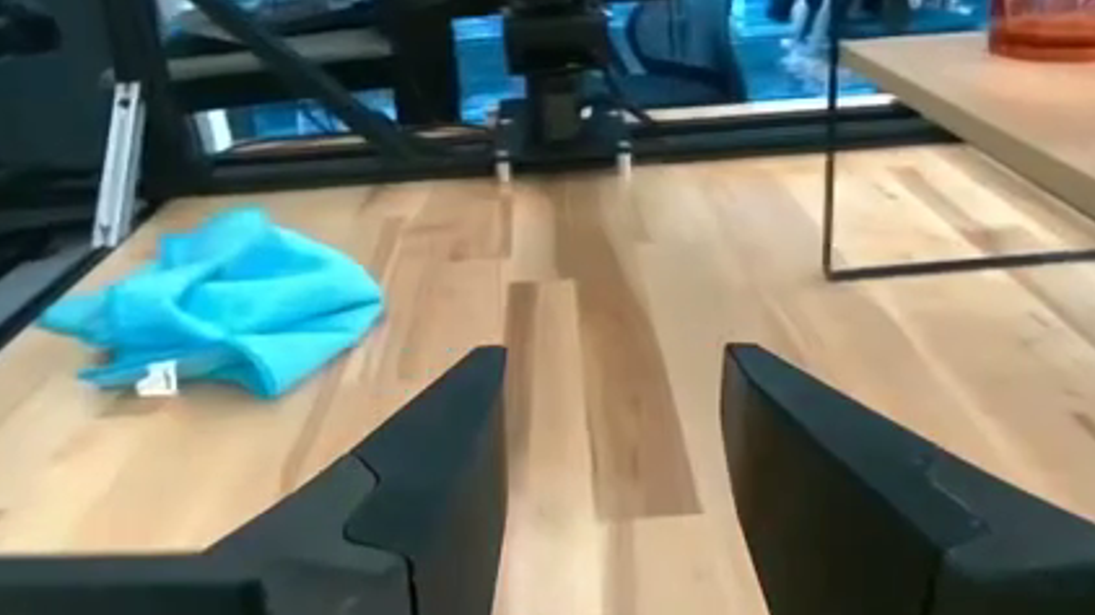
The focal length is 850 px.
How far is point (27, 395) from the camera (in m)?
0.471
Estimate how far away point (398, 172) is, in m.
0.778
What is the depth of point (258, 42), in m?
0.734
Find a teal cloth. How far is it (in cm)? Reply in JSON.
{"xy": [250, 302], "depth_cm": 48.7}
